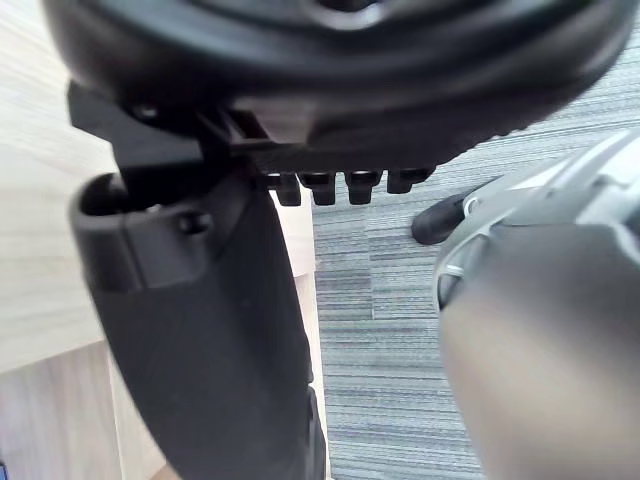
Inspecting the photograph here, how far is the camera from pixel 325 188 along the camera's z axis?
115mm

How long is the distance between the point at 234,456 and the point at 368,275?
1.785 ft

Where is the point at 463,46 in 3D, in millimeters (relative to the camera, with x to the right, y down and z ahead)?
(18, -26, 40)

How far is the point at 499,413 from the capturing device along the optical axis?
0.444 feet

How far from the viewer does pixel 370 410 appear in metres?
0.612

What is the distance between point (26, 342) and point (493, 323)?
21.4cm

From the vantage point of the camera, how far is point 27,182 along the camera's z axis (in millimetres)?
132

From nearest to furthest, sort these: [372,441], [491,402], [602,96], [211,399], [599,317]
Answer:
1. [211,399]
2. [599,317]
3. [491,402]
4. [602,96]
5. [372,441]

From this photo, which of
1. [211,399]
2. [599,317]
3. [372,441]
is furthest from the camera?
[372,441]

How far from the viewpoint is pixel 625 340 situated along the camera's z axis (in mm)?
105

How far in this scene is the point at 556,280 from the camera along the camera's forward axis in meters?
0.133

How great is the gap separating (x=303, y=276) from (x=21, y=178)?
0.486 metres

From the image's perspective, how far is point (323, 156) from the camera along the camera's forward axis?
6.5 cm

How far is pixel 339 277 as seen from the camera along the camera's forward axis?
620mm

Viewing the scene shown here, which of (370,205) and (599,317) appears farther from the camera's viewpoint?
(370,205)

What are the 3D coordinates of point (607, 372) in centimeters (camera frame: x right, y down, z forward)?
(9.9, 4.5, 10.5)

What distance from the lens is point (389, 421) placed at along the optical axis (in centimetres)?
60.4

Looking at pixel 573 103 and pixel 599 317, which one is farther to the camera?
pixel 573 103

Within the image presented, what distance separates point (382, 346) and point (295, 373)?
566 millimetres

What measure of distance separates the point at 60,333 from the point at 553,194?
256 millimetres

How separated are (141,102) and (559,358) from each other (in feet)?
0.513

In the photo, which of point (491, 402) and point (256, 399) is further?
point (491, 402)

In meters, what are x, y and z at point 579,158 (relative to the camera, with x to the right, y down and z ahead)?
(0.143, -0.049, 0.170)
